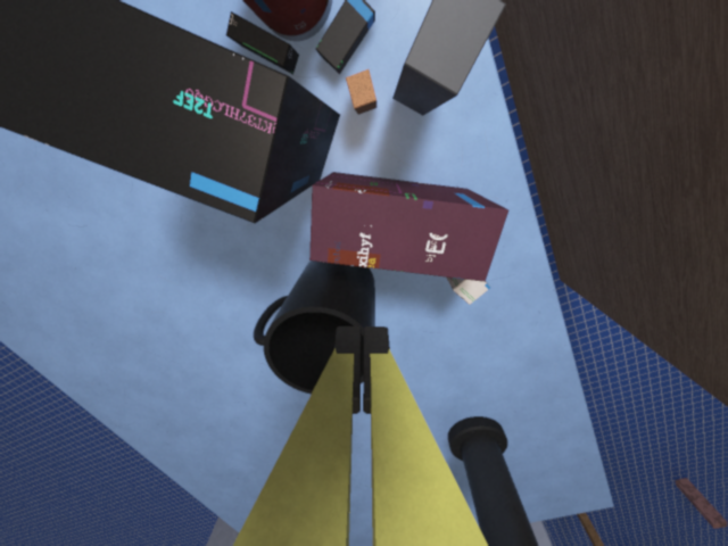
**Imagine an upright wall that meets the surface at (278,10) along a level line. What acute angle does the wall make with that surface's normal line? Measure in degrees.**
about 90°

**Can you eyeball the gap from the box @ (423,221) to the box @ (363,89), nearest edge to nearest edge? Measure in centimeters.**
about 6 cm

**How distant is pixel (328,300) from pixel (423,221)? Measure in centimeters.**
about 10 cm

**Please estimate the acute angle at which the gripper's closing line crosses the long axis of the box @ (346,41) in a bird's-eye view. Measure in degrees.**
about 51°

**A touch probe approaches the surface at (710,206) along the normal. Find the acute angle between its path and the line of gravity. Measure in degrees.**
about 90°

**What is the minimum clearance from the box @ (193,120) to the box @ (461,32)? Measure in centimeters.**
about 5 cm

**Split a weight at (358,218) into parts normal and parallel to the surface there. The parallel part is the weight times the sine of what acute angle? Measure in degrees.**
about 0°

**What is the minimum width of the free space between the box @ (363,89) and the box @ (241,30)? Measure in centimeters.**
about 5 cm

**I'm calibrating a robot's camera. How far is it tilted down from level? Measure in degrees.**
about 65°

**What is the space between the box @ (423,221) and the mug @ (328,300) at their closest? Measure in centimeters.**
about 3 cm

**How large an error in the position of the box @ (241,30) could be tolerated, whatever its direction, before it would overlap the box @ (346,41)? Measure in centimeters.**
about 2 cm

